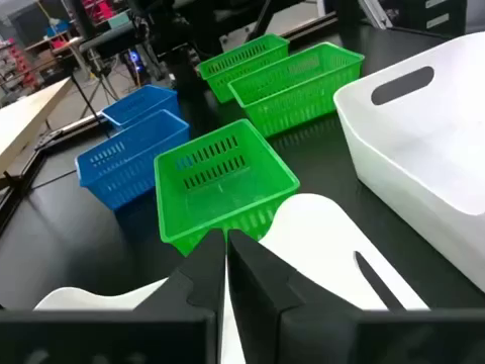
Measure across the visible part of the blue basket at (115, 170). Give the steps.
Physical size ~ 15.9 cm
Edges: (88, 187), (188, 130)
Size in pixels = sqrt((188 - 88)**2 + (187 - 130)**2) = 115 px
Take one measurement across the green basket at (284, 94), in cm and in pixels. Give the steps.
Physical size ~ 16.9 cm
Edges: (245, 111), (361, 63)
Size in pixels = sqrt((361 - 245)**2 + (111 - 63)**2) = 126 px
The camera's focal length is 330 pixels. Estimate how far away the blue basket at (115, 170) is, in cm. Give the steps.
Depth = focal length * physical size / size in pixels = 330 * 15.9 / 115 = 45.6 cm
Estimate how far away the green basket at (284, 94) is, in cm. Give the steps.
Depth = focal length * physical size / size in pixels = 330 * 16.9 / 126 = 44.3 cm
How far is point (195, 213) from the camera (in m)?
0.390
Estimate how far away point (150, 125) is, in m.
0.519
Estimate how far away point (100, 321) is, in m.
0.035
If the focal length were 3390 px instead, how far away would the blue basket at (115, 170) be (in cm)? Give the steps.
Depth = focal length * physical size / size in pixels = 3390 * 15.9 / 115 = 468.7 cm
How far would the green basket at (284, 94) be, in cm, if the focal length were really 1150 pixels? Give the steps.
Depth = focal length * physical size / size in pixels = 1150 * 16.9 / 126 = 154.2 cm
